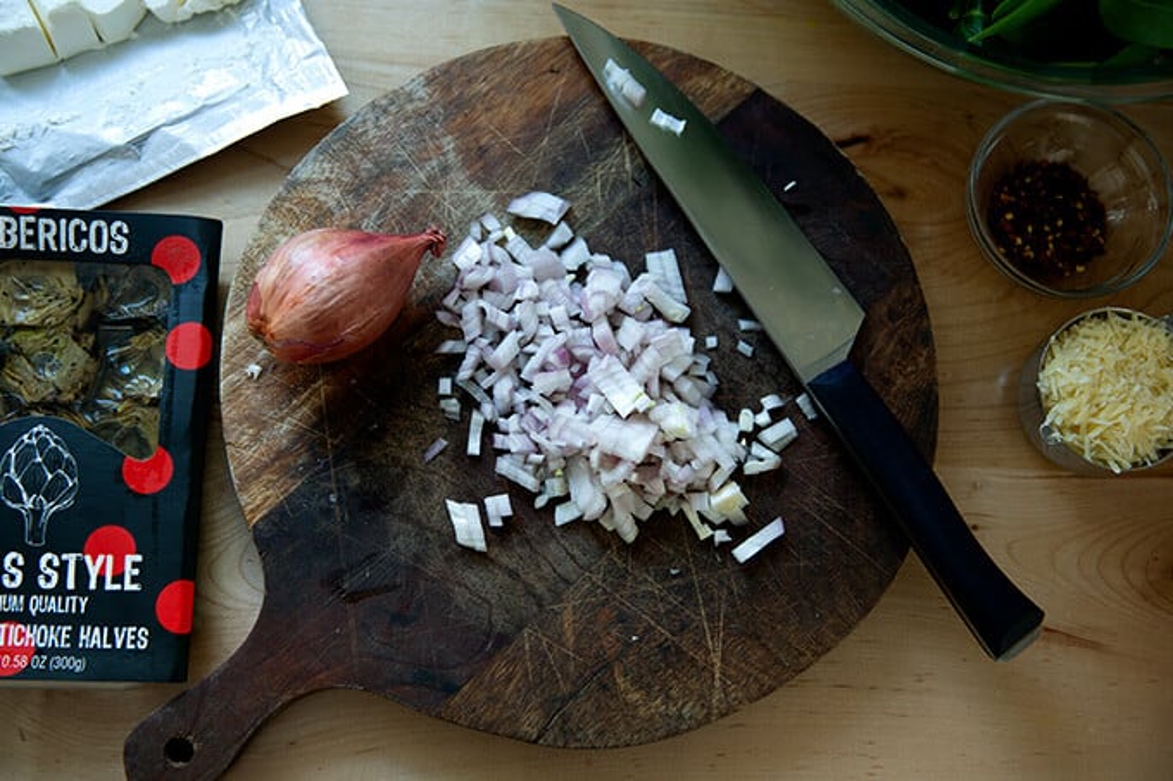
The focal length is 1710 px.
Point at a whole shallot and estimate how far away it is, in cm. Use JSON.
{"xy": [333, 290], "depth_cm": 59.4}
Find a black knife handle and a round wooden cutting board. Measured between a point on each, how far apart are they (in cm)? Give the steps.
Black knife handle: pixel (928, 512), depth: about 60.8 cm
Round wooden cutting board: pixel (540, 576), depth: about 61.5 cm
Gap in the image plane: about 14.0 cm
Depth gap = 61.5 - 60.8 = 0.7 cm
Total distance = sqrt(gap in the image plane^2 + depth gap^2) = sqrt(14.0^2 + 0.7^2) = 14.0 cm
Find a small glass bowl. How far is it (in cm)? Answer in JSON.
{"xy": [1104, 173], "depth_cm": 67.0}
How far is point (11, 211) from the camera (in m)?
0.61
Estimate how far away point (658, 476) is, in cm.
61.0
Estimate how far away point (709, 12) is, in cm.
66.8
